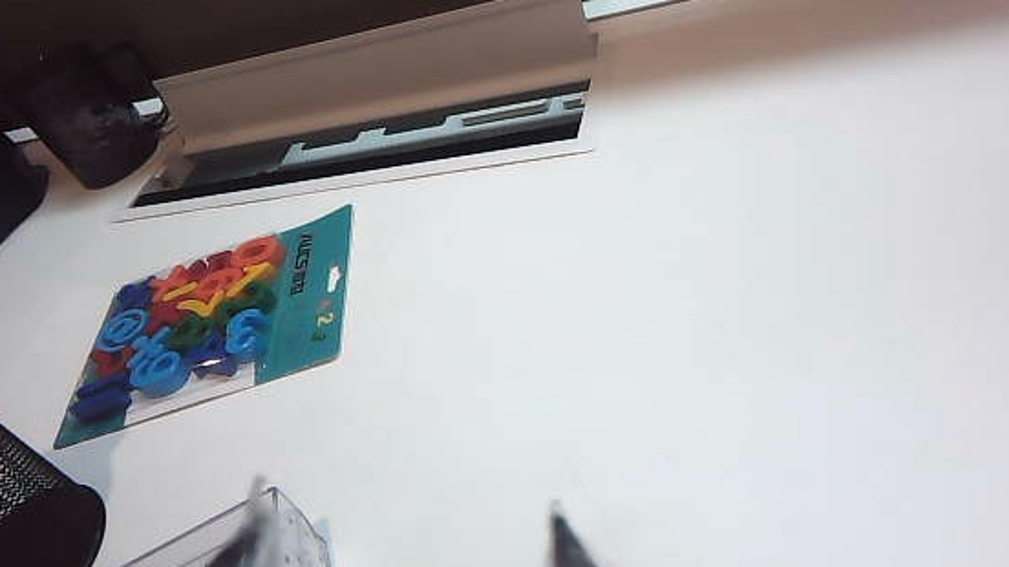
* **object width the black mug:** 4 inches
